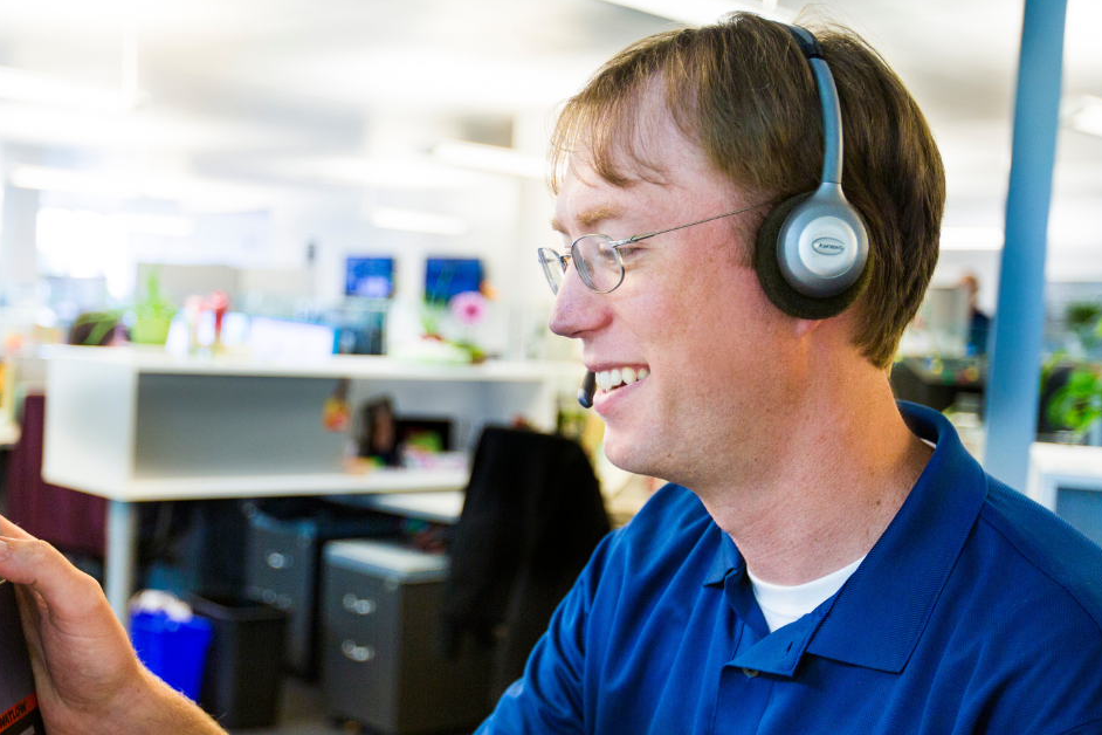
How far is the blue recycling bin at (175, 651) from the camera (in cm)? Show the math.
Endpoints: (197, 615), (197, 702)
Actual size ≈ 25.5 cm
Size in pixels = 702 − 615 = 87 px
Focal length ≈ 1190 px
Distance from the camera = focal length × actual size / size in pixels = 1190 × 25.5 / 87 = 348.8 cm
